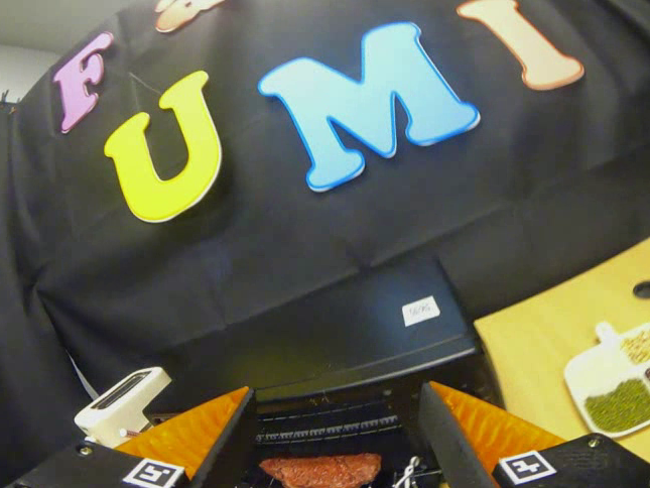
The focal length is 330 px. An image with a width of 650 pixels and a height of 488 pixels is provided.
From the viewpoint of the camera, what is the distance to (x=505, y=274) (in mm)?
470

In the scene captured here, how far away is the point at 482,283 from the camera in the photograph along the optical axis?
481 millimetres

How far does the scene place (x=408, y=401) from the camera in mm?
172

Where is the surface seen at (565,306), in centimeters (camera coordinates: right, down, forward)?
(36.6, 10.3, 38.3)

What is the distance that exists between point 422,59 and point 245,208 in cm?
44.6

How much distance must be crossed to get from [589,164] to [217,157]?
68.7 centimetres

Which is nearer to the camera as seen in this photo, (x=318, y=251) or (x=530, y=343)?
(x=530, y=343)

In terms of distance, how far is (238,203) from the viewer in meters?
0.572

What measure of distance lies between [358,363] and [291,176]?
41.6 centimetres

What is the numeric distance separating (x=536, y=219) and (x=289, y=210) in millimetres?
422

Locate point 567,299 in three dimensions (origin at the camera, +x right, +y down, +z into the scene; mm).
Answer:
(381, 95, 396)

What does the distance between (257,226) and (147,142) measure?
1.149 feet

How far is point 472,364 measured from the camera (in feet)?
0.524

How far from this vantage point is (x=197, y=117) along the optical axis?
0.571 m

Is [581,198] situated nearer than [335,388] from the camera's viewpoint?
No

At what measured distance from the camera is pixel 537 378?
284 millimetres

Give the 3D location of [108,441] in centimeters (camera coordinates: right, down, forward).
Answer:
(-32.8, 32.7, 31.2)

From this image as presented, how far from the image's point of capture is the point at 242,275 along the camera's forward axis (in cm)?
58.5

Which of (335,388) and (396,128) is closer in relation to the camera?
(335,388)

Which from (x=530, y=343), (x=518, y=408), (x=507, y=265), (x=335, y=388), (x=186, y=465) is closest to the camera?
(x=186, y=465)

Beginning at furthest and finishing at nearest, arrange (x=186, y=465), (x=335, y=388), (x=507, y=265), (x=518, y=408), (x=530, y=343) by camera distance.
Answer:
(x=507, y=265) → (x=530, y=343) → (x=518, y=408) → (x=335, y=388) → (x=186, y=465)

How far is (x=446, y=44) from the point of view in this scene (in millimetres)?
458

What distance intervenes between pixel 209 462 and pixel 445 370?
139 mm
